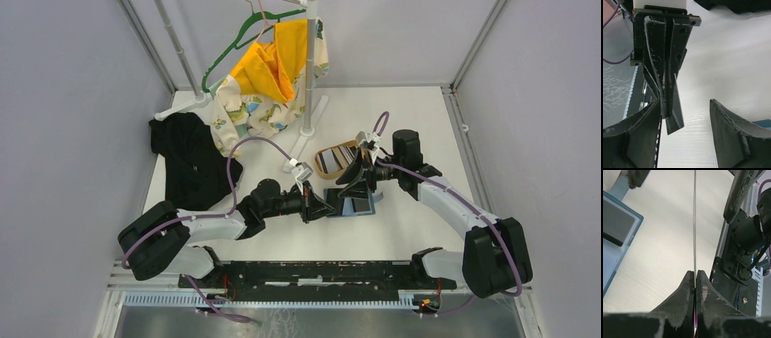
Q: Can you tell if the tabletop at pixel column 657, row 257 is closer to the camera than the surface at column 618, row 301? (Y/N)
A: N
Q: Can you tell if the surface at column 766, row 199 is closer to the camera than the surface at column 624, row 299? (Y/N)
A: N
Q: Can you tell if the surface at column 668, row 214 is closer to the camera than the surface at column 651, row 262? (Y/N)
A: N
Q: Can you tell if the surface at column 627, row 193 is closer to the camera than the surface at column 705, row 214? (Y/N)
A: Y
